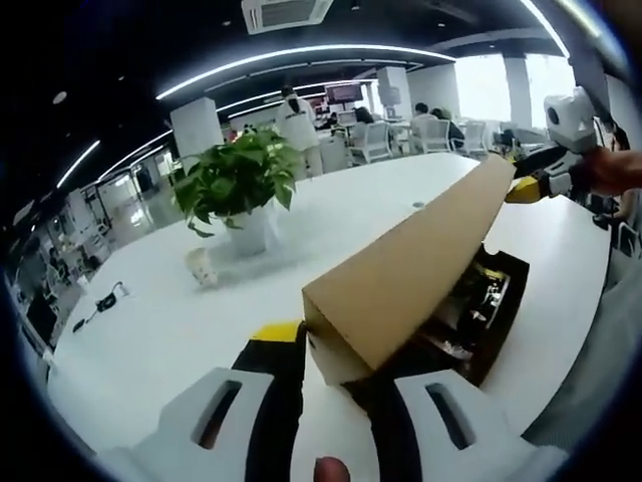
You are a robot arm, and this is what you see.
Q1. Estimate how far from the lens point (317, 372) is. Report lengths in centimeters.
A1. It's 25.1 centimeters away.

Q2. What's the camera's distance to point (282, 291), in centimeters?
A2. It's 40.9 centimeters away.

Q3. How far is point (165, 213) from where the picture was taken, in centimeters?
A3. Approximately 368.7 centimeters.

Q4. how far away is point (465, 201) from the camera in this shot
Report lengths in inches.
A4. That's 5.5 inches.

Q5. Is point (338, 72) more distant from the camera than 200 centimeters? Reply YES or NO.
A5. YES

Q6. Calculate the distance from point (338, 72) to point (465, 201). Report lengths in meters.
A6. 6.900 meters

